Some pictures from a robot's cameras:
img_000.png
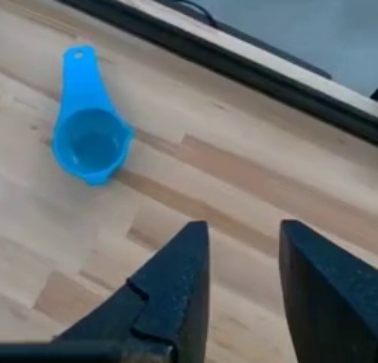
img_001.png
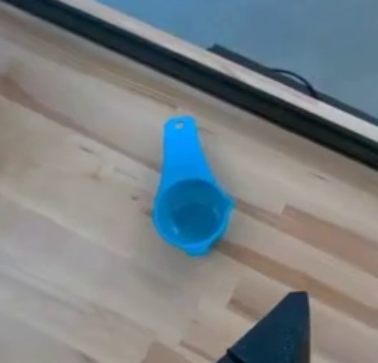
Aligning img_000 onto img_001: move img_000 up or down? down
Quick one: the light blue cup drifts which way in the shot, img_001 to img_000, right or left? left
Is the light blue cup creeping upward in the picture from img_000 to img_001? no
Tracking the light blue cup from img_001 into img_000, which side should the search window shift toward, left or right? left
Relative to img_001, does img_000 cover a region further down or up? down
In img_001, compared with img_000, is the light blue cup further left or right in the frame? right
